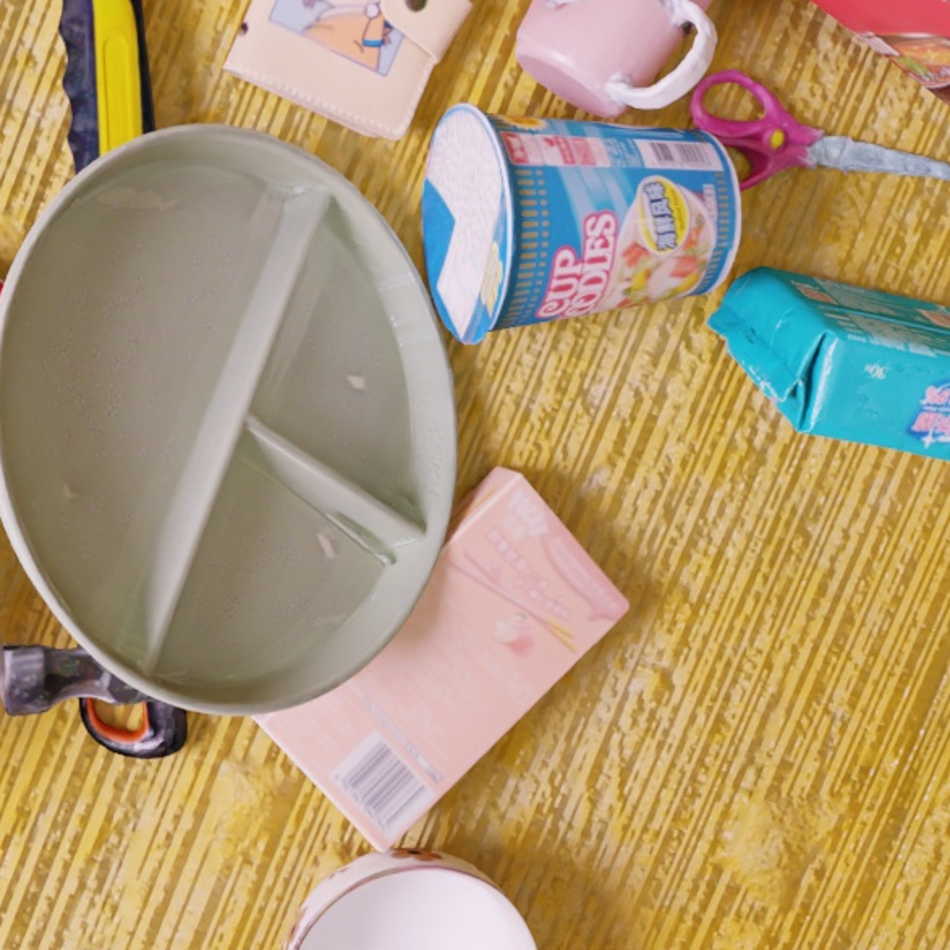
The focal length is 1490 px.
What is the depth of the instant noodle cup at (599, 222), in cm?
61.8
